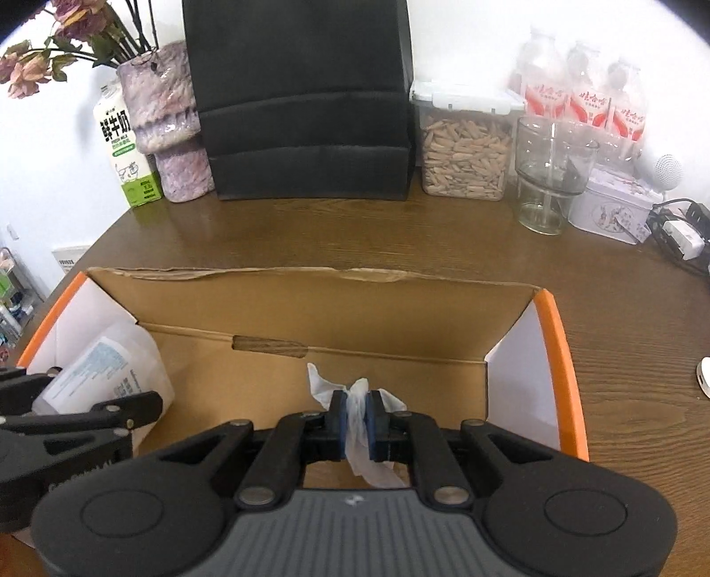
> Okay, point (375, 339) versus point (265, 106): which one's closer to the camera?
A. point (265, 106) B. point (375, 339)
B
> Point (269, 517) is how far from the camera?
A. 4.9 centimetres B. 7.2 centimetres
A
> Report the depth value at point (300, 343).
A. 21.7 centimetres B. 14.7 centimetres C. 9.9 centimetres D. 6.7 centimetres
A
> If I drew a straight line from point (300, 343) to point (269, 517), how long would it be?
A. 17.1 centimetres B. 7.8 centimetres
A
